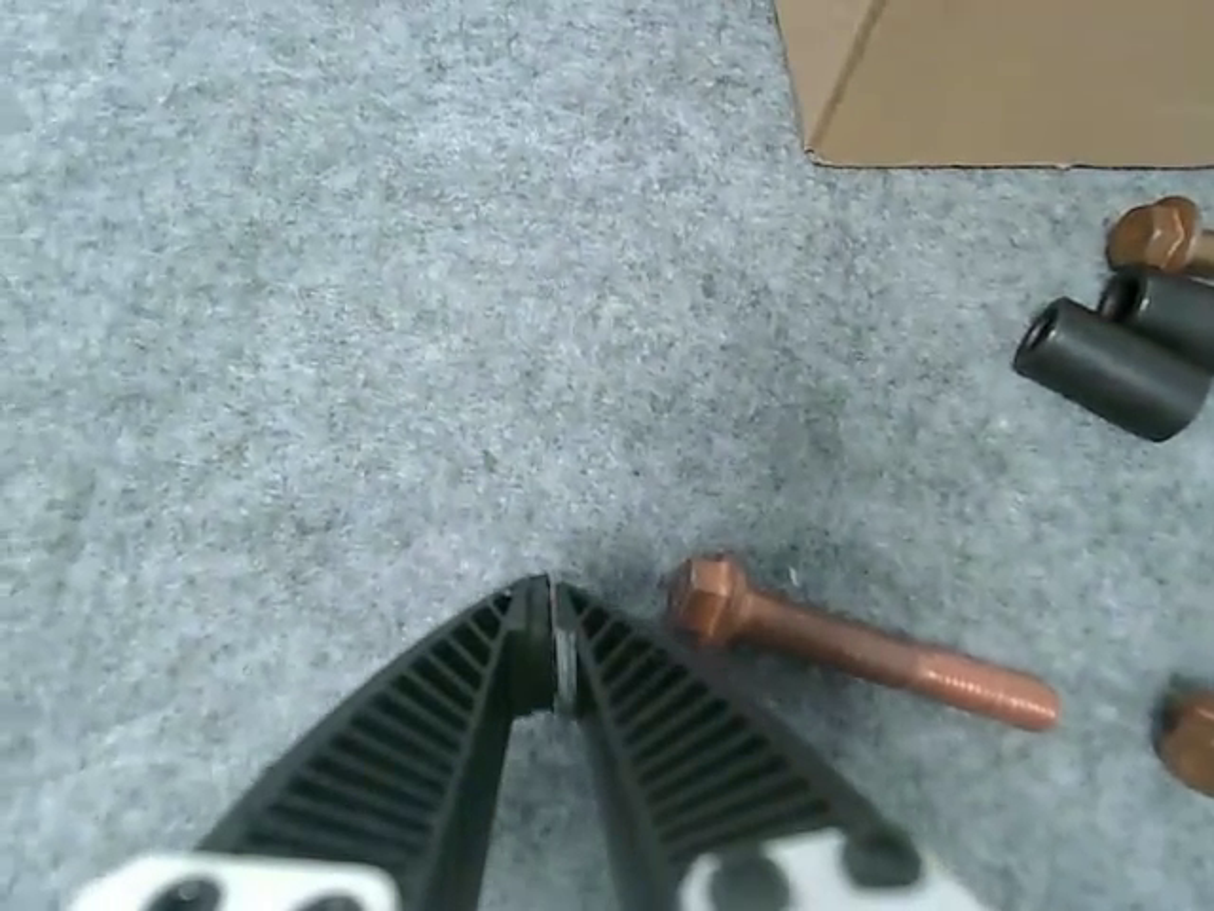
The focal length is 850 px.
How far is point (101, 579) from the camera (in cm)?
15.6
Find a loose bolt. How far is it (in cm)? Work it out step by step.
Position in the image: (854, 648)
Edge pixels: (671, 583), (1044, 729)
Size in pixels = sqrt((1044 - 671)^2 + (729 - 583)^2) = 401 px
Actual size: about 7.4 cm
Distance = focal length * actual size / size in pixels = 850 * 7.4 / 401 = 15.7 cm
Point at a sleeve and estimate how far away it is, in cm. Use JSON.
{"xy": [1110, 367], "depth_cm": 18.0}
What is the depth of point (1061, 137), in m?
0.207
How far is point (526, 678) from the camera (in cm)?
11.6
